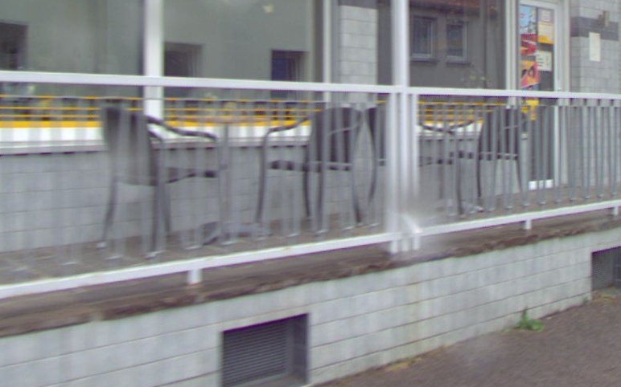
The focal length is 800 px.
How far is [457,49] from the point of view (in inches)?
326

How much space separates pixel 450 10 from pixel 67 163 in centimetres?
470

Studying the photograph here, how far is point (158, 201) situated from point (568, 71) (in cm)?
524

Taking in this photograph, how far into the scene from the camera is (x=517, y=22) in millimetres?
7781

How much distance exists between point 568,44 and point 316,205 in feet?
13.3

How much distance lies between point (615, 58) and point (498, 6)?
1.84 metres

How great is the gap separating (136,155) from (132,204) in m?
0.29

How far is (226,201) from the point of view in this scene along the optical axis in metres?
5.51

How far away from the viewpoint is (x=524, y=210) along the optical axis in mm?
6224

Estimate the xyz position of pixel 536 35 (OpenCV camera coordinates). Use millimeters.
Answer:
(2388, -1597, 8254)

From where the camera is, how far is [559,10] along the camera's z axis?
8.45 metres

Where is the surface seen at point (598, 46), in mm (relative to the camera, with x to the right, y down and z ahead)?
(3137, -1540, 8557)

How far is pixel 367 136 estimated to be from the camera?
4.43 metres

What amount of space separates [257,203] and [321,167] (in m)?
0.74

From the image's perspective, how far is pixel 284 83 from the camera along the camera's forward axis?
3986 millimetres

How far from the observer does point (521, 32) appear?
7.83 metres

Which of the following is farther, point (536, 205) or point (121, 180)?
point (536, 205)

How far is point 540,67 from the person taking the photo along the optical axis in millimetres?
8382

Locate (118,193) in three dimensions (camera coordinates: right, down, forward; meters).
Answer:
(-1.18, -0.01, 4.96)
